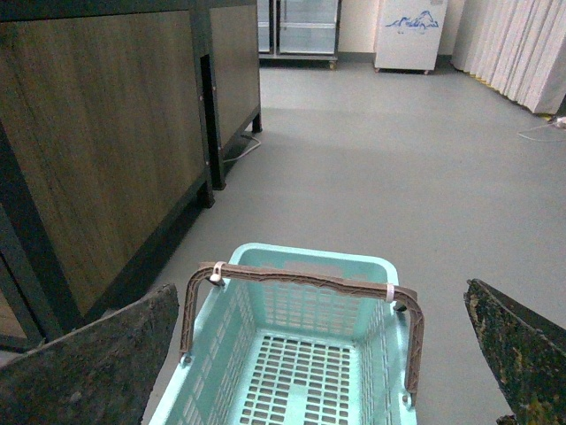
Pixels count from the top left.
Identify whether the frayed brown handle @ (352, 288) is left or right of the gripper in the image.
right
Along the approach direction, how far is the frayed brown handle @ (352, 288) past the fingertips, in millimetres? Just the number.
225
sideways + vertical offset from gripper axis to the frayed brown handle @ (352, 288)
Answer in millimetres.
70 to the right / 198 down
